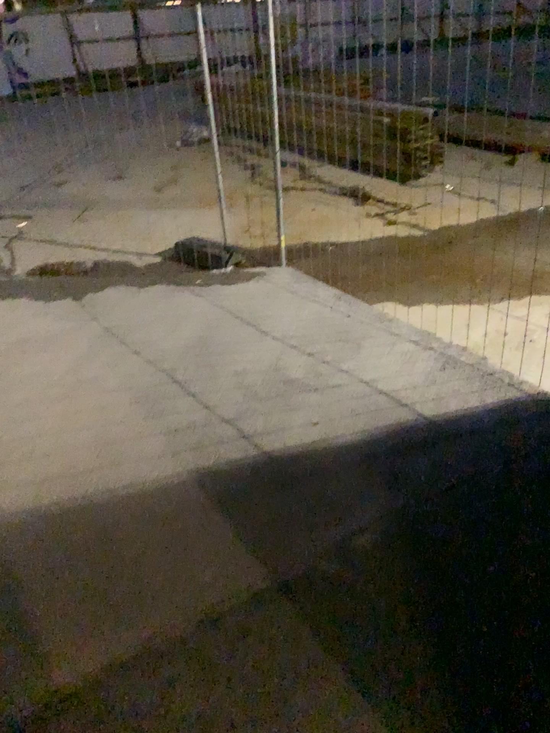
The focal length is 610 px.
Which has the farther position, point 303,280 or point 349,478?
point 303,280

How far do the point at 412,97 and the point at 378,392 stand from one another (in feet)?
4.58

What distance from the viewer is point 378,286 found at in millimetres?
3623

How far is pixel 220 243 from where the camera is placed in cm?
443

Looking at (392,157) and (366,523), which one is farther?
(392,157)

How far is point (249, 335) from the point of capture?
335 cm

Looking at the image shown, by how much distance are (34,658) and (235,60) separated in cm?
376

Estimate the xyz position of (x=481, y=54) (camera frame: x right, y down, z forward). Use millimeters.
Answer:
(838, -1228, 2453)

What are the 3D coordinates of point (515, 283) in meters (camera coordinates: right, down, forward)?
(1.67, -0.52, 4.18)

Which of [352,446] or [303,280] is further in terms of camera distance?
[303,280]

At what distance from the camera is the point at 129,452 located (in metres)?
2.45

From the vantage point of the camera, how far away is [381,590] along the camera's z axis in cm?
168

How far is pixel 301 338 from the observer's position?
3.24 meters

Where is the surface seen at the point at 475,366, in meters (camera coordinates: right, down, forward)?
(0.91, 0.04, 2.74)

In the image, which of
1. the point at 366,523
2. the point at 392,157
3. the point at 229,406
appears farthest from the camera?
the point at 392,157

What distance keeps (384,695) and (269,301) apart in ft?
8.70

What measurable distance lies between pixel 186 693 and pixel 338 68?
2979 millimetres

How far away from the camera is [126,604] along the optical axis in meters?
1.73

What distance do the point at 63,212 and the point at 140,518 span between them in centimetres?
306

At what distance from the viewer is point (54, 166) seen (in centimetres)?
430

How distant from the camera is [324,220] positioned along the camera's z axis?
3857 mm

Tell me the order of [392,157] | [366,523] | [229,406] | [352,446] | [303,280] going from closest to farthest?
[366,523] < [352,446] < [229,406] < [392,157] < [303,280]

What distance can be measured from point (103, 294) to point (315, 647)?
3.21m
